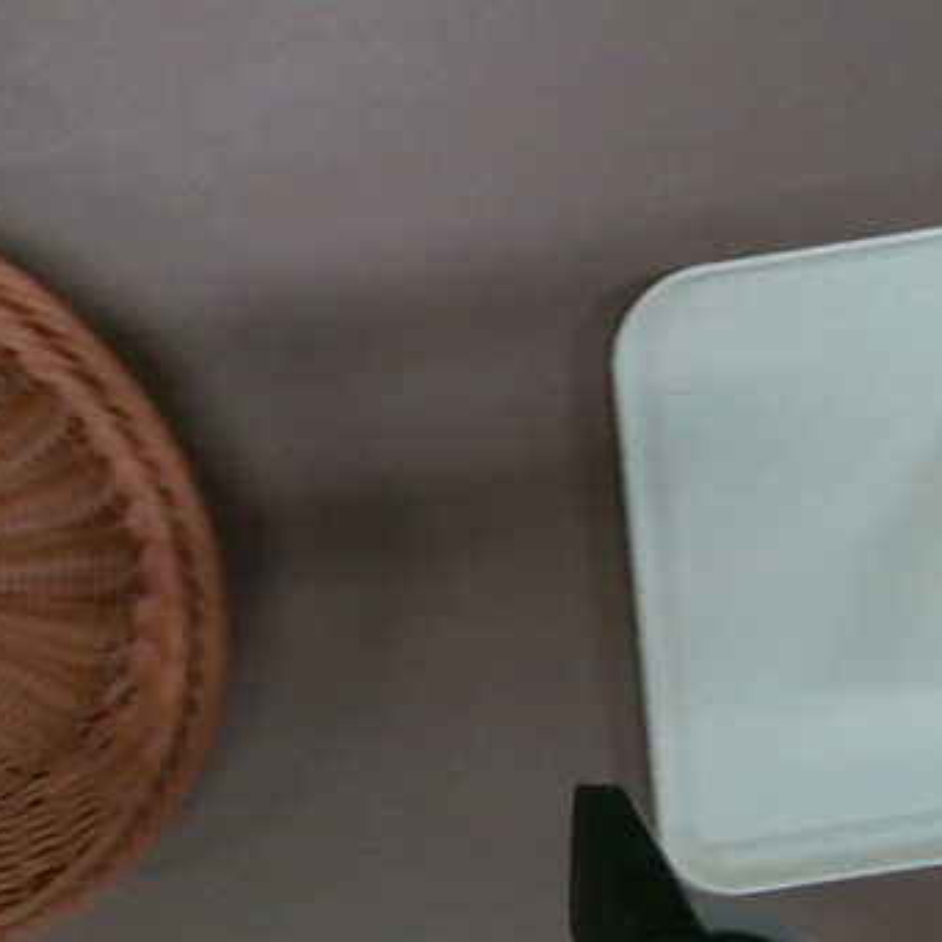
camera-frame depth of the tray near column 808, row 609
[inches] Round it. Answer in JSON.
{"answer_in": 17}
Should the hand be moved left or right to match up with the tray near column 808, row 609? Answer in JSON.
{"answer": "right"}
